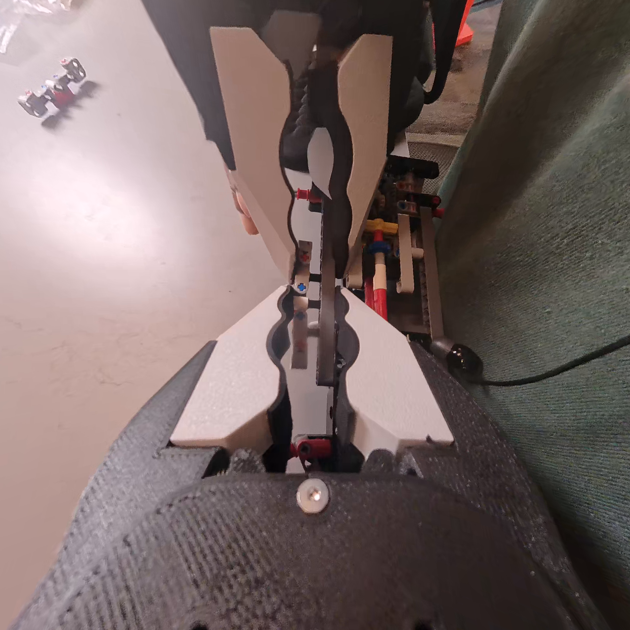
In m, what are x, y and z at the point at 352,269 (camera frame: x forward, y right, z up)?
(0.153, 0.022, 0.026)

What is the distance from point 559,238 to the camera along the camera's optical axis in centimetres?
8.8

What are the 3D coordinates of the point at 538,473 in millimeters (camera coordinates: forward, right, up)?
(92, 77, -55)

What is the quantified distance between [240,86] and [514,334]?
139 mm

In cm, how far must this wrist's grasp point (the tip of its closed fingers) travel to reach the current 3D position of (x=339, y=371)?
4.8

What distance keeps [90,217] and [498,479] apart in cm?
30.1

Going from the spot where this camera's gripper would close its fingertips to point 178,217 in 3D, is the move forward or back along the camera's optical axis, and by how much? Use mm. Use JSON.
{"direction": "forward", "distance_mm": 71}

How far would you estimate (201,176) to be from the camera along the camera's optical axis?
0.785 feet

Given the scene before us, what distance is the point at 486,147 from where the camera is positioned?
0.130 meters

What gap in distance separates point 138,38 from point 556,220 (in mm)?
452

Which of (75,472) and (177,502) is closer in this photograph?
(177,502)

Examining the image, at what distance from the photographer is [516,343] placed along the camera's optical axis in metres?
0.105

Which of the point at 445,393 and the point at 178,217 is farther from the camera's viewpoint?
the point at 178,217

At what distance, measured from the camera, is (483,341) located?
122 mm

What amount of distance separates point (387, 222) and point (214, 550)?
0.165 m

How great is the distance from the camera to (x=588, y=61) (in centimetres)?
8.4

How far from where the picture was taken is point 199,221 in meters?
0.223

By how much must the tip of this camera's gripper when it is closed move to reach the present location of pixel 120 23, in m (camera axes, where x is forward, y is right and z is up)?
(0.156, -0.227, 0.326)

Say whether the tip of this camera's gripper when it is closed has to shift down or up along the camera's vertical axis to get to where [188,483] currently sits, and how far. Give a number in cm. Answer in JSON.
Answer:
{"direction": "down", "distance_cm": 5.0}

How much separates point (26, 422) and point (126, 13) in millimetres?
454

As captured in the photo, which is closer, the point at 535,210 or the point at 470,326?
the point at 535,210

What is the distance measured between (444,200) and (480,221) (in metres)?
0.066

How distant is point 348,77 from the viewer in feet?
0.338

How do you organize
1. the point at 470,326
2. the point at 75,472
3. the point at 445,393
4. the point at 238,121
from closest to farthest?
the point at 445,393 → the point at 238,121 → the point at 470,326 → the point at 75,472

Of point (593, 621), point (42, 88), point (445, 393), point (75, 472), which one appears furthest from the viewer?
point (42, 88)

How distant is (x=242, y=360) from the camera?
86mm

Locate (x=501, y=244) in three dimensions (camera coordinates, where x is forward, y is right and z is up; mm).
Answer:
(115, 81, 30)
